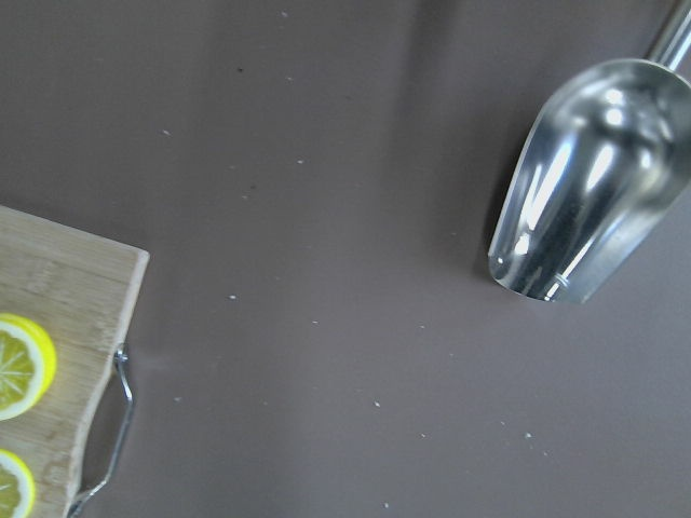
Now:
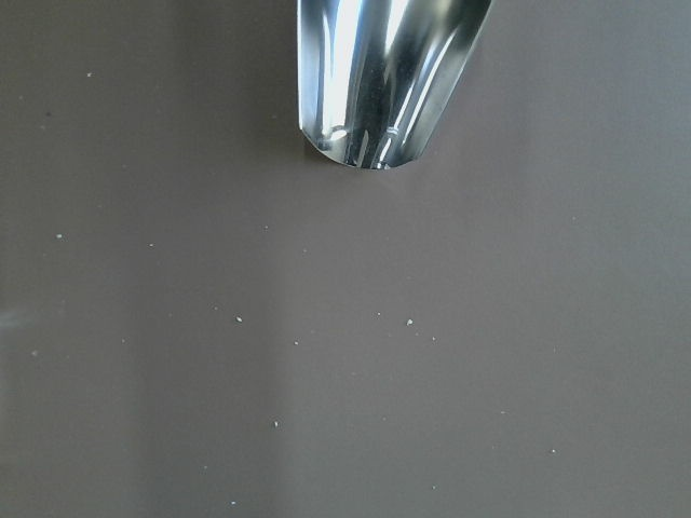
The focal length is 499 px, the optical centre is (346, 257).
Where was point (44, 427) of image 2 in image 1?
[168, 470]
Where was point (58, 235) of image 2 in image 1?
[232, 296]
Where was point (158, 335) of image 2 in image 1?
[300, 404]
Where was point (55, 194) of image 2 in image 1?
[238, 258]
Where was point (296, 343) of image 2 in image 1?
[423, 436]
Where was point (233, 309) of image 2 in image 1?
[373, 394]
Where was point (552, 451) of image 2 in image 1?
out of view
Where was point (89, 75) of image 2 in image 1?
[299, 161]
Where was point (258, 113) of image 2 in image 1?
[439, 227]
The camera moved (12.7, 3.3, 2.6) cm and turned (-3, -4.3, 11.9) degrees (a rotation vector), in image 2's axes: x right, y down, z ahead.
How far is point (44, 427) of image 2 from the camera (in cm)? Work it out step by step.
In image 1: (168, 470)
Lens distortion: small
Corrected for the turn = (168, 470) rotated by (3, 4.3, -11.9) degrees = (255, 463)
Parallax in x = 255 - 44 = 211 px
Pixels from centre = 255 - 346 = -91 px
Depth = (focal length * move right - pixels from centre * move ahead) / parallax = (499 * 12.7 - (-91) * 2.6) / 211 = (6337.3 - (-236.6)) / 211 = 6573.9 / 211 = 31.2 cm
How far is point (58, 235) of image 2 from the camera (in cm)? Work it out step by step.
In image 1: (232, 296)
Lens distortion: small
Corrected for the turn = (232, 296) rotated by (3, 4.3, -11.9) degrees = (278, 288)
Parallax in x = 278 - 58 = 220 px
Pixels from centre = 278 - 346 = -68 px
Depth = (focal length * move right - pixels from centre * move ahead) / parallax = (499 * 12.7 - (-68) * 2.6) / 220 = (6337.3 - (-176.8)) / 220 = 6514.1 / 220 = 29.6 cm
